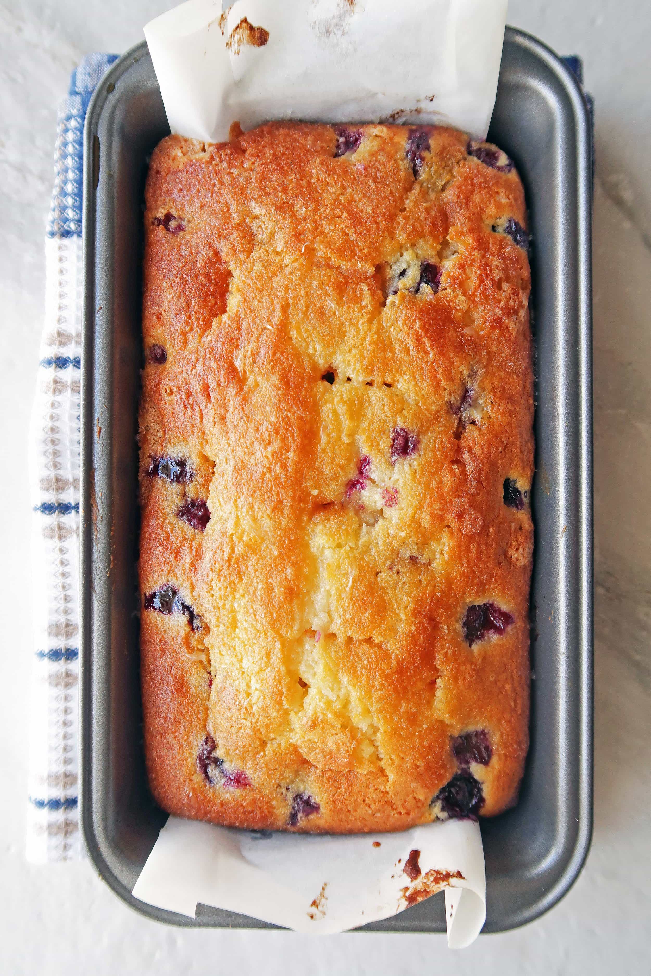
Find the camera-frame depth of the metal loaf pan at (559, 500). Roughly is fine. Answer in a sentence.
The depth is 247 mm.

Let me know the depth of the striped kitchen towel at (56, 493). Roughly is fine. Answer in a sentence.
The camera is 281 mm from the striped kitchen towel at (56, 493).

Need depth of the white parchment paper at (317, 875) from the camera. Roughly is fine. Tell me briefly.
Depth: 251 mm.

